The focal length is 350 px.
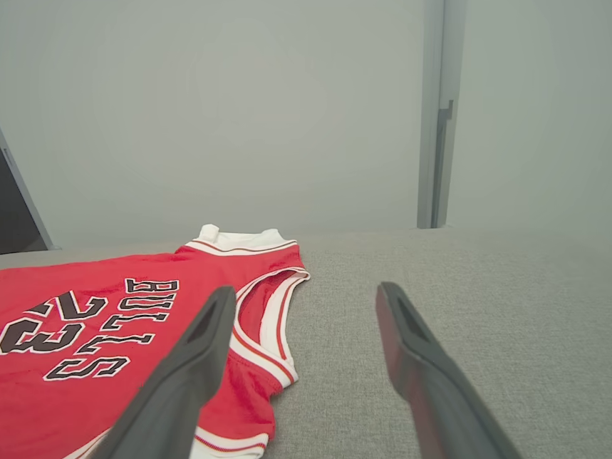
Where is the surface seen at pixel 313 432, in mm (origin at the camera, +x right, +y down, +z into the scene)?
(4, 126, 217)

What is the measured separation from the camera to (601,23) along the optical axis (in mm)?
601

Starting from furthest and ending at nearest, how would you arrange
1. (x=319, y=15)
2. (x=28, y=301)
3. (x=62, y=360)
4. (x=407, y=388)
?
(x=319, y=15) > (x=28, y=301) > (x=62, y=360) > (x=407, y=388)

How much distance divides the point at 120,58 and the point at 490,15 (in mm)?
679

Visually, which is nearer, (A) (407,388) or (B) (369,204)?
(A) (407,388)

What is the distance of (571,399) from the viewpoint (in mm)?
221

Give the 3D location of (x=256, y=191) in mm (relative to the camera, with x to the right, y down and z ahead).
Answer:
(-111, -83, 773)

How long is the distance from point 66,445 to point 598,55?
0.912 meters

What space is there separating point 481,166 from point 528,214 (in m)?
0.163

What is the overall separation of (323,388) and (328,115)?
56.3 cm

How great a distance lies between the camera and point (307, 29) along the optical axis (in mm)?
632

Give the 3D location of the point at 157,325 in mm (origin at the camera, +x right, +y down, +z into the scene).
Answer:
(-137, 88, 319)

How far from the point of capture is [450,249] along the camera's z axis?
0.427m

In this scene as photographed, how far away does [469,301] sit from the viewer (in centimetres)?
32.4

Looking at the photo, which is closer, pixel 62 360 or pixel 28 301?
pixel 62 360

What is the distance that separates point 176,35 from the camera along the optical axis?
639 millimetres

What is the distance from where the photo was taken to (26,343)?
1.023 ft

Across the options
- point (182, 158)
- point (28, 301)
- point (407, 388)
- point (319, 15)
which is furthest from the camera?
point (182, 158)

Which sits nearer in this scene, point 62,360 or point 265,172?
point 62,360

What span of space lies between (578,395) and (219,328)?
9.94 inches

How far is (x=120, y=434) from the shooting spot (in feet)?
0.199

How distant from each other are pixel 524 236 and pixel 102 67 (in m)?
0.772

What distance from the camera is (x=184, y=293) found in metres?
0.364
